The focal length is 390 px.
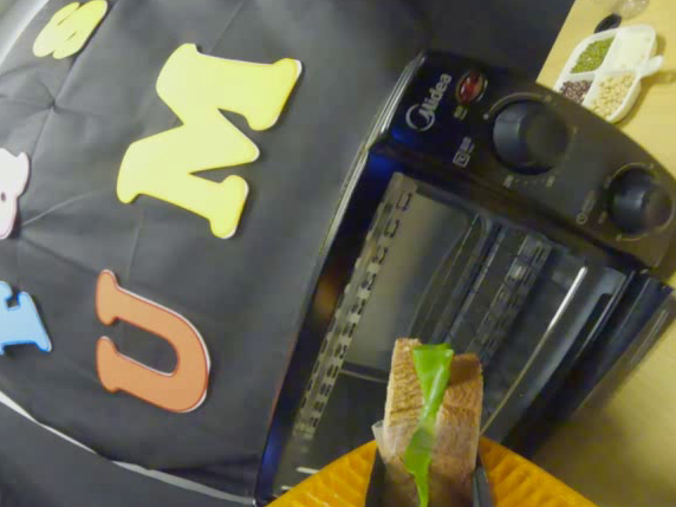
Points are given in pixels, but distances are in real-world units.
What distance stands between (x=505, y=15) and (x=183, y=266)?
2.452 ft

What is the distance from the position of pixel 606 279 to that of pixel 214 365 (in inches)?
27.45

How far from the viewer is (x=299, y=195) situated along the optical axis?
61.2cm

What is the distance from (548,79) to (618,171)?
1.179 feet

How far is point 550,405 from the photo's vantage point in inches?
8.16

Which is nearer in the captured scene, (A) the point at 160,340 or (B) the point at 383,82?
(B) the point at 383,82

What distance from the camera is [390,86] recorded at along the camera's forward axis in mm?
546

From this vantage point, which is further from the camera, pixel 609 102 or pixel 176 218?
pixel 176 218

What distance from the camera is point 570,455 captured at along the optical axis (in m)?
0.189

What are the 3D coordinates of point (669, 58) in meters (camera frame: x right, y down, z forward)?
(0.270, -0.215, 0.192)

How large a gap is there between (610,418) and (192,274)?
653mm

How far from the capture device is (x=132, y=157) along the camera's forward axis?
617mm

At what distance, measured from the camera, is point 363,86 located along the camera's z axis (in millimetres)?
552

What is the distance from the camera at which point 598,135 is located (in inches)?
5.82

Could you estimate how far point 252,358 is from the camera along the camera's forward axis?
0.690 m

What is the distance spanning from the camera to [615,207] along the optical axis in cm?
15.5

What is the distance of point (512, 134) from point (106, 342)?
85.4 cm

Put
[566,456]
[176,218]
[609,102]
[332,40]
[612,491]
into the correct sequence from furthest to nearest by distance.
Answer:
[176,218]
[332,40]
[609,102]
[566,456]
[612,491]

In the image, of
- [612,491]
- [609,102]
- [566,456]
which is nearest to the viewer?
[612,491]

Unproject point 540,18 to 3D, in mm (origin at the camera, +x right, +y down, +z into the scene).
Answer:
(317, -494, 478)

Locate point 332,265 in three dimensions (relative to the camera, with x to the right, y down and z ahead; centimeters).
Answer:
(-0.2, 0.6, 17.2)

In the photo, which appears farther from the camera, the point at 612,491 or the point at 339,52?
the point at 339,52

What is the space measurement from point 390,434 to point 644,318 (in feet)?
0.555
